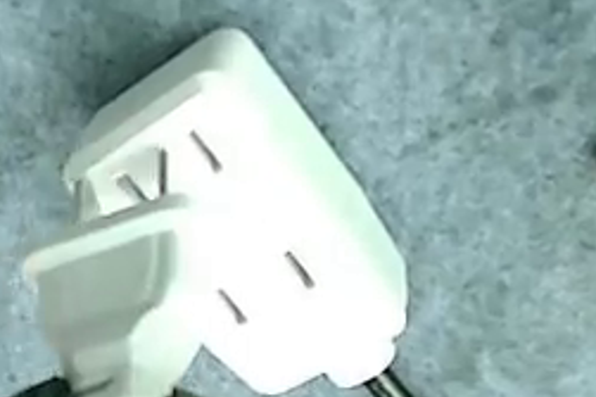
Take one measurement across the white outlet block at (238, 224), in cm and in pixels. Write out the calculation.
Physical size ≈ 5.7 cm
Endpoints: (136, 86), (357, 384)
Apparent size = √((357 - 136)² + (384 - 86)²) = 371 px
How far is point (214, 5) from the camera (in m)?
0.154
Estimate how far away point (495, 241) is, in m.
0.163
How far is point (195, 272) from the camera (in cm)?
12.2
